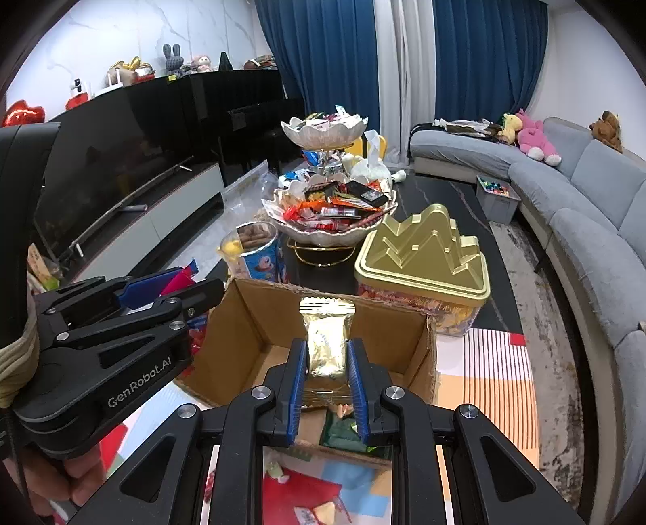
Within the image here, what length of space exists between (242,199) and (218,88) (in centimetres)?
164.3

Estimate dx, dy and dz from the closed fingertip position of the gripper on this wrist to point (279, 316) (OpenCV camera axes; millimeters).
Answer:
(-61, 13, 183)

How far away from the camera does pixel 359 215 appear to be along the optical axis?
0.458 meters

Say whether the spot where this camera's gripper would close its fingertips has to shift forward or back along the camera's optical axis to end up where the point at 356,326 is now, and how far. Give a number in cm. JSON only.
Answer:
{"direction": "forward", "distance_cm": 14.6}

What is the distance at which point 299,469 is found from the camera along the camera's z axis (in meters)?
0.244

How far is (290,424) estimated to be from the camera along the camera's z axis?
0.067 metres

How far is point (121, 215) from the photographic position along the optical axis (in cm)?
104.3

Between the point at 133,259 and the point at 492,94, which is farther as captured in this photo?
the point at 492,94

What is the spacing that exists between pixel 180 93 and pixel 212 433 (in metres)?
1.983

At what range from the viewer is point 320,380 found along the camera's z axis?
0.109m

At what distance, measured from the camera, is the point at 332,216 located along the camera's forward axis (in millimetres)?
455

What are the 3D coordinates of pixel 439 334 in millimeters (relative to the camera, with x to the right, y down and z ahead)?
(187, 95, 377)

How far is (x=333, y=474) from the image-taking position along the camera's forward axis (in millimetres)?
238

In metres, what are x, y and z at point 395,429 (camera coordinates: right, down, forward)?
(0.020, 0.045, 0.062)

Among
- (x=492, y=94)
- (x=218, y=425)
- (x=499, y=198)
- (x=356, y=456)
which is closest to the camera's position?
(x=218, y=425)

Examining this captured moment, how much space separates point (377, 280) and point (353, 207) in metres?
0.176

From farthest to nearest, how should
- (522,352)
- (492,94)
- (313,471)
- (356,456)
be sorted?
(492,94)
(522,352)
(313,471)
(356,456)

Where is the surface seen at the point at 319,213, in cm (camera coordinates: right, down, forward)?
(-1.5, -13.0, 48.6)

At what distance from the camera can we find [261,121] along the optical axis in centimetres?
159.4

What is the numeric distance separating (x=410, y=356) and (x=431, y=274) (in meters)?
0.116

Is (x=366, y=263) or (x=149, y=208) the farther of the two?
(x=149, y=208)

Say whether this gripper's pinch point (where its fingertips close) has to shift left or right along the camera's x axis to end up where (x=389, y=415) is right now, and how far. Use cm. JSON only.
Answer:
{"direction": "right", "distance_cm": 1.9}

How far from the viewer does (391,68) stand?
1.647 metres

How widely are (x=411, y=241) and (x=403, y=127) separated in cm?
229.1

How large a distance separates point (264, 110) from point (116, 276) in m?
1.562

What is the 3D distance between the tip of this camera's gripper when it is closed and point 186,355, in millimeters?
73

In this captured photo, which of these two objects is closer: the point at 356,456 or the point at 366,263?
the point at 356,456
